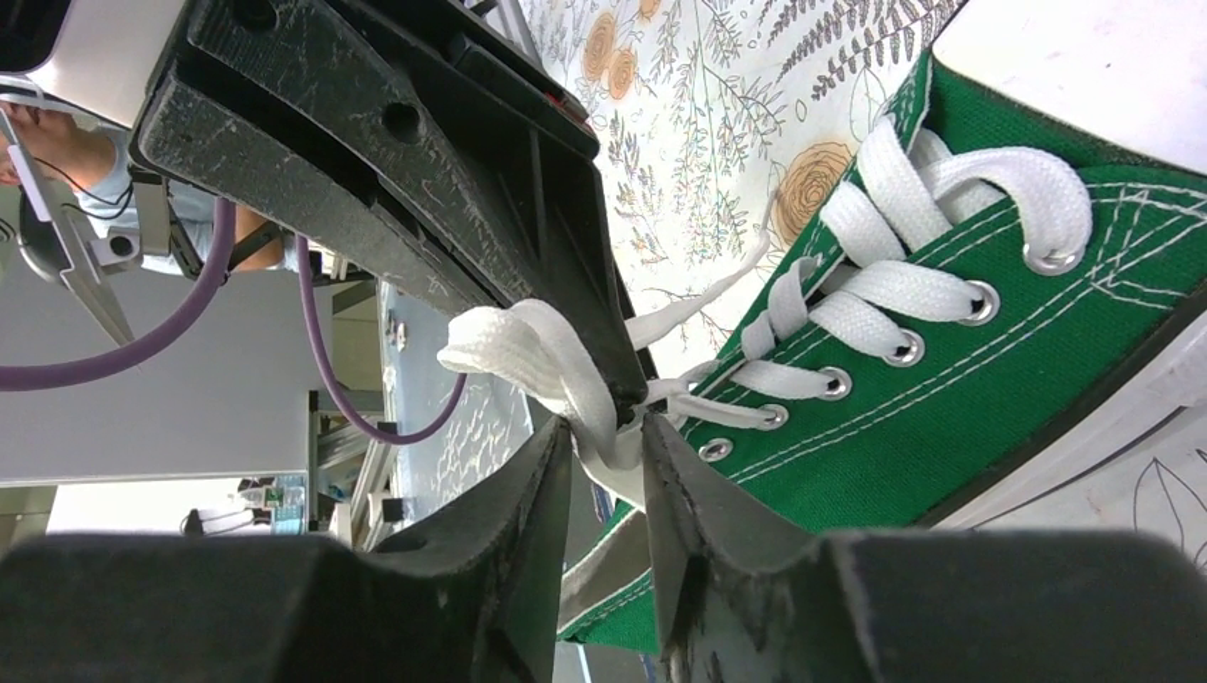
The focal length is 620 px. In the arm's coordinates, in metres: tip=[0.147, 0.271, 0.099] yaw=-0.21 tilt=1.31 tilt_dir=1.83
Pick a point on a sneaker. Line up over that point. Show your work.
Sneaker: at (965, 345)
Spot straight below the gripper: (610, 423)
Error right in the picture: about 0.056 m
Error up in the picture: about 0.016 m
Picture right, in the arm's axes = (cos(yaw), sin(yaw)) = (cos(-0.21), sin(-0.21)) = (0.978, -0.208)
Picture up, in the arm's axes = (-sin(yaw), cos(yaw)) = (0.208, 0.978)
Move = error right * picture right + error up * picture up = 0.056 * (0.978, -0.208) + 0.016 * (0.208, 0.978) = (0.058, 0.004) m
New position = tip + move = (0.147, 0.271) + (0.058, 0.004) = (0.205, 0.275) m
Distance to move = sqrt(0.058^2 + 0.004^2) = 0.058 m
Lined up before moving (within 0.02 m)? 0.058 >= 0.02, so no
